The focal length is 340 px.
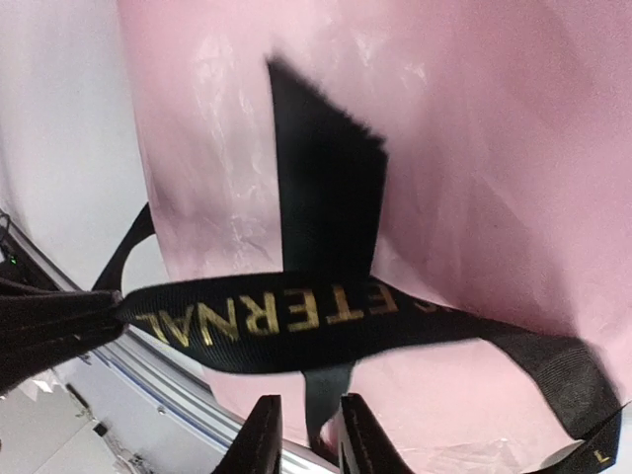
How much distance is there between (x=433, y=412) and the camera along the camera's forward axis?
126 mm

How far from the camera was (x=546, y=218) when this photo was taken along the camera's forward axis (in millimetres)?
70

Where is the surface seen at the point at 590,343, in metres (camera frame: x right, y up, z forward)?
(0.091, -0.034, 0.080)

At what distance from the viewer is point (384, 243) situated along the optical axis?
0.092 m

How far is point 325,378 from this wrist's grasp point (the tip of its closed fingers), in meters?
0.043

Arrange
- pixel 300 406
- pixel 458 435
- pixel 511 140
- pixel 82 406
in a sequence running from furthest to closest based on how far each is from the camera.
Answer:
1. pixel 82 406
2. pixel 300 406
3. pixel 458 435
4. pixel 511 140

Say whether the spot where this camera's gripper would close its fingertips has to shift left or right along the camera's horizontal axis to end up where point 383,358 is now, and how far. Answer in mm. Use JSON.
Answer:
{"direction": "right", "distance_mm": 26}

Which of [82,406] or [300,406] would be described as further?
[82,406]

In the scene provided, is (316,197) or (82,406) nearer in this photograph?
(316,197)

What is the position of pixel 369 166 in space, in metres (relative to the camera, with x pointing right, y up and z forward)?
(0.015, 0.018, 0.083)

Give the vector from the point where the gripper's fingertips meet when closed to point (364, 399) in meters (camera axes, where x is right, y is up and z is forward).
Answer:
(0.022, -0.020, 0.043)

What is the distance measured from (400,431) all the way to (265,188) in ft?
0.412

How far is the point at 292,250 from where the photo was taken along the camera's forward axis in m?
0.101

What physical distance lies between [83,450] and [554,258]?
2018 millimetres

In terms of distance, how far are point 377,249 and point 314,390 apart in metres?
0.084

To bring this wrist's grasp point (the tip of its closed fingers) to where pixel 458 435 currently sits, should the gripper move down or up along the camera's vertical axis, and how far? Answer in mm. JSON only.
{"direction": "down", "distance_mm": 37}

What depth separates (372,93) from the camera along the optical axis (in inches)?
2.98

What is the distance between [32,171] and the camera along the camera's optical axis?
26.8cm

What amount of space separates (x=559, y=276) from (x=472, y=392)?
6.2 centimetres

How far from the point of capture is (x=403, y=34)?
0.216 feet

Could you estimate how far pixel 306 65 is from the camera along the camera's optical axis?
0.260 ft

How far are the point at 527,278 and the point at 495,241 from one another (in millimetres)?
17

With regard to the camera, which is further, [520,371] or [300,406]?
[300,406]

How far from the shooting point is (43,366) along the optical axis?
0.216ft

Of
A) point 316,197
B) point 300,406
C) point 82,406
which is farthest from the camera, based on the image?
point 82,406

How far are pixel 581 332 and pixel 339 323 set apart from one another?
3.12 inches

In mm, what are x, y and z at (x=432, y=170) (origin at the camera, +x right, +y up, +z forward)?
(30, 16, 78)
